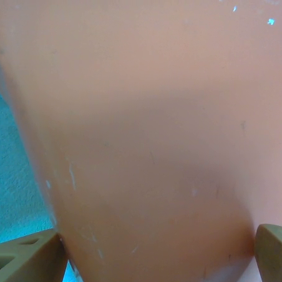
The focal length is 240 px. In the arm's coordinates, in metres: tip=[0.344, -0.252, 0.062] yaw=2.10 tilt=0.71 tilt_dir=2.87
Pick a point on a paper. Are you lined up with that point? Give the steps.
Paper: pixel (165, 137)
Spot straight below the gripper: (158, 236)
Error right in the image ≈ 0.001 m
Error up in the image ≈ 0.039 m
Image right, in the arm's axes = (cos(yaw), sin(yaw)) = (cos(2.10), sin(2.10)) = (-0.505, 0.863)
Image up, in the arm's axes = (-sin(yaw), cos(yaw)) = (-0.863, -0.505)
Move = error right × image right + error up × image up = 0.001 × (-0.505, 0.863) + 0.039 × (-0.863, -0.505) = (-0.034, -0.019) m
New position = tip + move = (0.344, -0.252) + (-0.034, -0.019) = (0.310, -0.271) m
Distance to move = √((-0.034)² + (-0.019)²) = 0.039 m
Lined up (within 0.02 m)? 0.039 ≥ 0.02, so no
